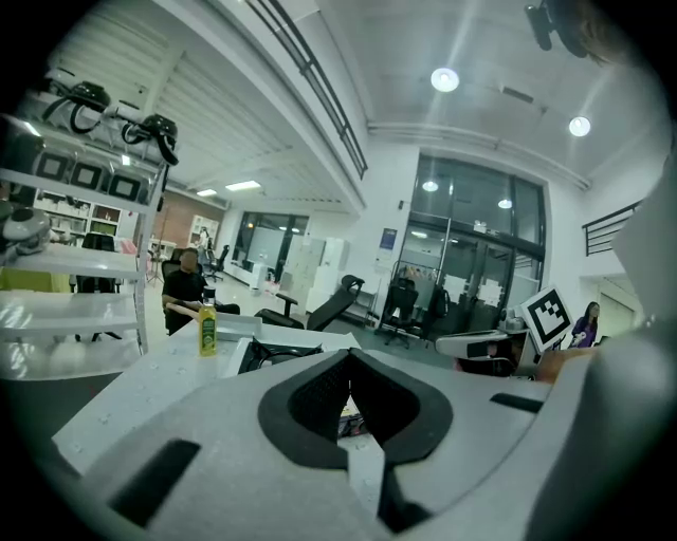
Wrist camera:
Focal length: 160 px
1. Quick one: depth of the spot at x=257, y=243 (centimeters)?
approximately 495.7 centimeters
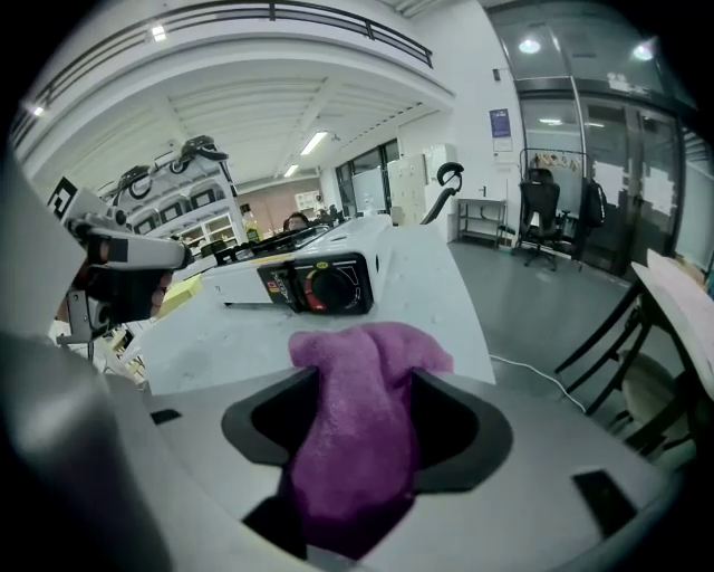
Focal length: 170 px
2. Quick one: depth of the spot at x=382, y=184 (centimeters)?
approximately 422.7 centimeters
